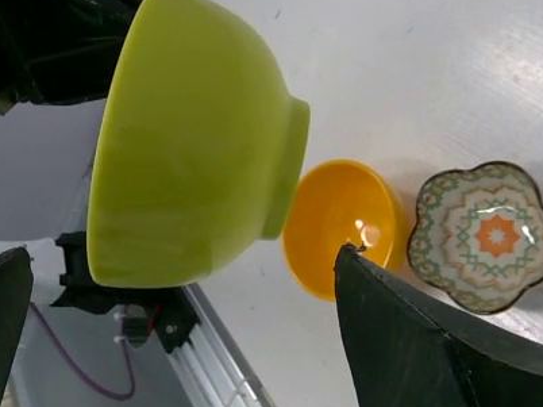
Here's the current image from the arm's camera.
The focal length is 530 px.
If the gripper were to line up with the orange bowl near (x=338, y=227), would it shift left or right?
right
How far left or right should I steer the arm to line up with the floral scalloped dish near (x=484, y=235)?
right: 20.4 cm
Would the hand remain short of the floral scalloped dish following a 30 cm forward move along its axis? Answer yes or no.
no
how far ahead of the gripper tips is the orange bowl along its axis
about 19.1 cm
